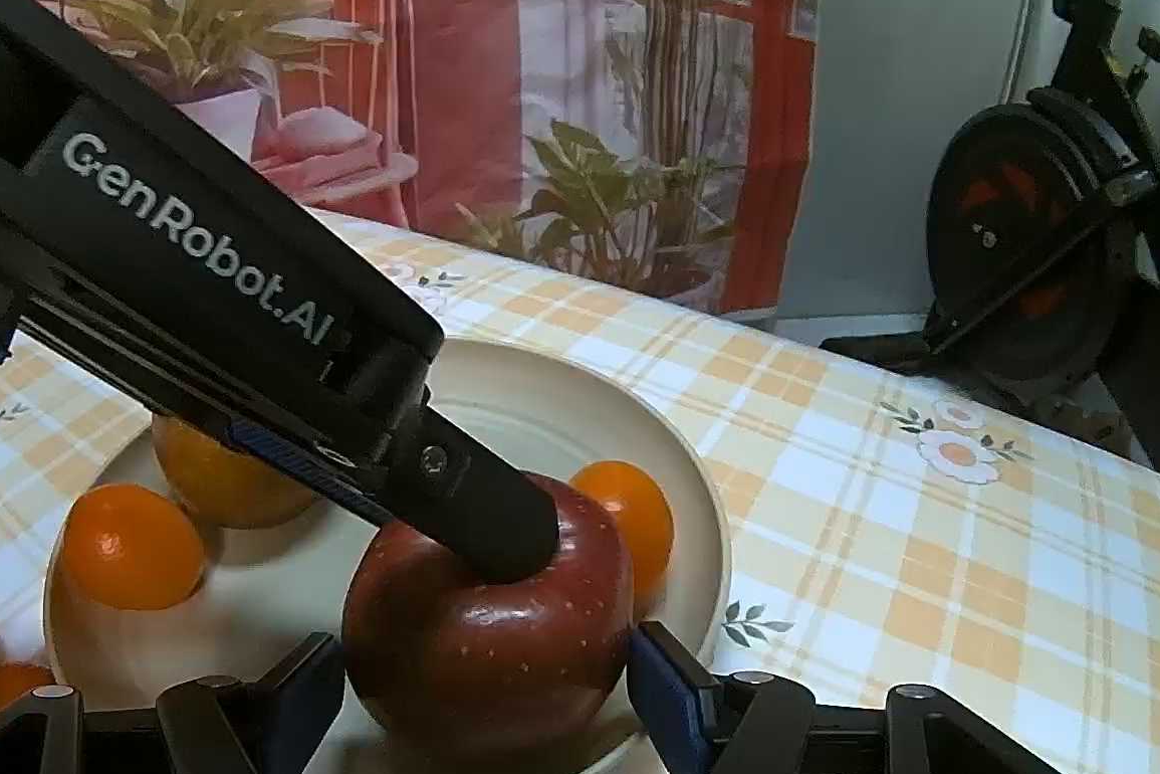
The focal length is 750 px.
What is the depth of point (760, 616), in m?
0.21
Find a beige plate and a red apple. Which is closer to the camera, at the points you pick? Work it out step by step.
Beige plate: pixel (277, 585), depth ≈ 21.9 cm
Red apple: pixel (467, 667), depth ≈ 12.1 cm
Comparison: 12.1 < 21.9
Closer: red apple
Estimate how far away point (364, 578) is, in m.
0.13
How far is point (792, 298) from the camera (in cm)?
131.8
